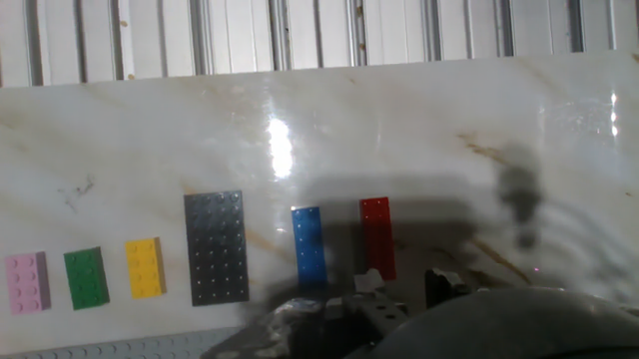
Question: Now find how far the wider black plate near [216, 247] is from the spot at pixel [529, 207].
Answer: I get 18.9 centimeters.

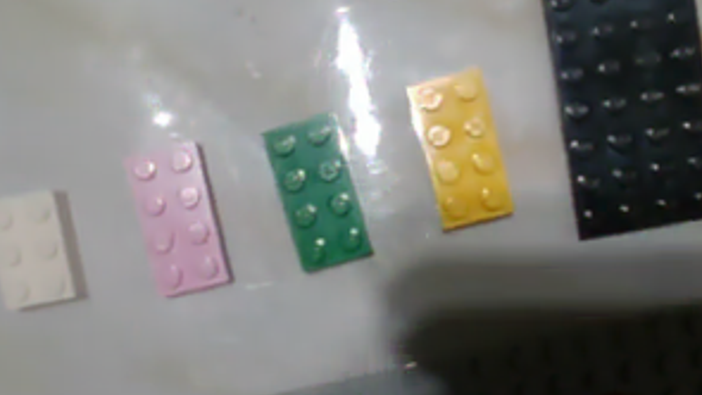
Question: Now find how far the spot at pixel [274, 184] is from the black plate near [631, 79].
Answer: I get 8.1 centimeters.

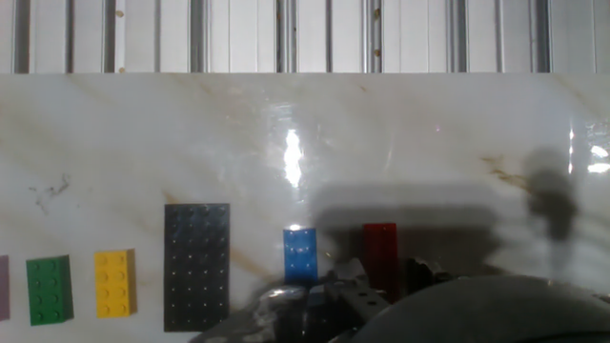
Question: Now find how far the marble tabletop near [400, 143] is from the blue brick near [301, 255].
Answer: I get 7.8 centimeters.

